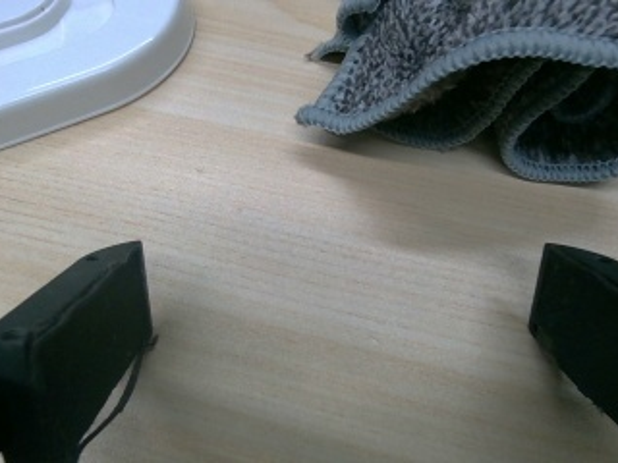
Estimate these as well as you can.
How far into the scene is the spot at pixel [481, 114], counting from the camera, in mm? 111 mm
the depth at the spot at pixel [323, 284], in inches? 4 in
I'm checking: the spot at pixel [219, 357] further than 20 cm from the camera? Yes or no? No
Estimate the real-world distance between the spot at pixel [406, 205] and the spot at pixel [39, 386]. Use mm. 91 mm
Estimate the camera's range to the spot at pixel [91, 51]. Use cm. 12 cm
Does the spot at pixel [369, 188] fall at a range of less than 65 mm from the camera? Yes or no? No
